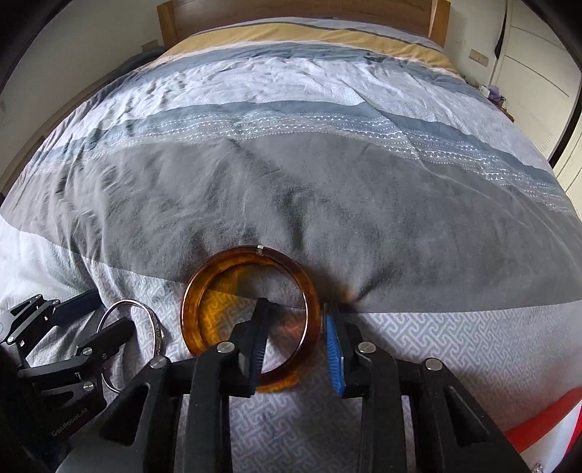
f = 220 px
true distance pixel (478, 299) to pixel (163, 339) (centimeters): 18.6
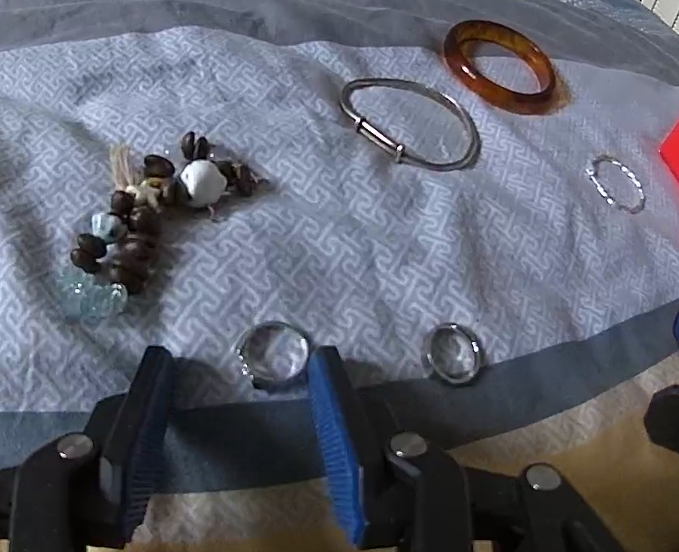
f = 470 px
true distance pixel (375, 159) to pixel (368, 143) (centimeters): 1.1
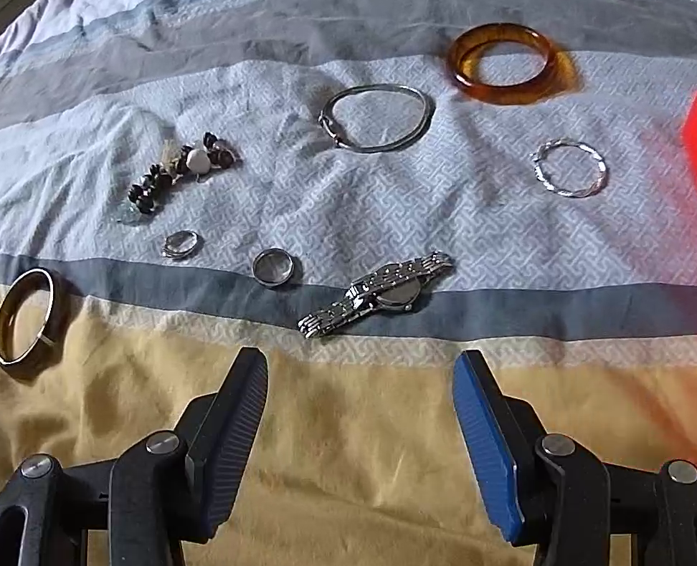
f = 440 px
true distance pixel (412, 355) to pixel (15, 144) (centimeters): 45.7
